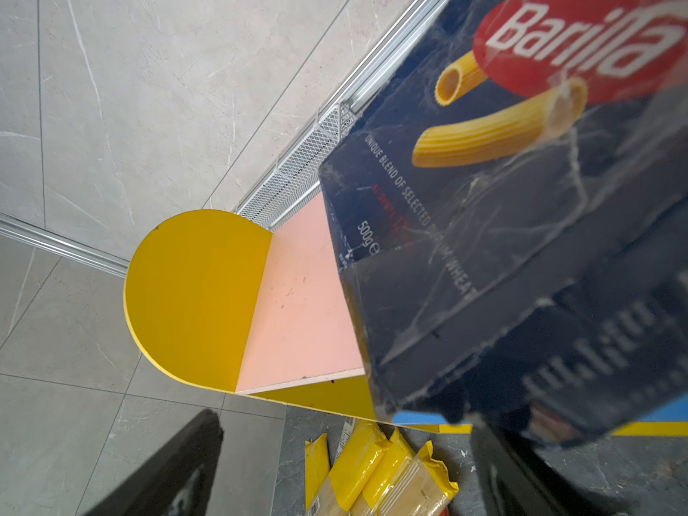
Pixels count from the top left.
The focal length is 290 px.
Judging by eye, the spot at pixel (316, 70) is 37.1 cm from the camera.
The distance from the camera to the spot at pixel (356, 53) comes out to 35.1 cm.
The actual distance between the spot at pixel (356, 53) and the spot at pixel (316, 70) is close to 5.5 cm.
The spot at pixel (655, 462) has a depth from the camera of 33.5 cm.
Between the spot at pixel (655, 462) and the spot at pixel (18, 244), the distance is 123.9 cm.
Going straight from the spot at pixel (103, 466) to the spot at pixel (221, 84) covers 81.7 cm.
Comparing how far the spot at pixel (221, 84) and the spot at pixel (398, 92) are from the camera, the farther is the spot at pixel (221, 84).
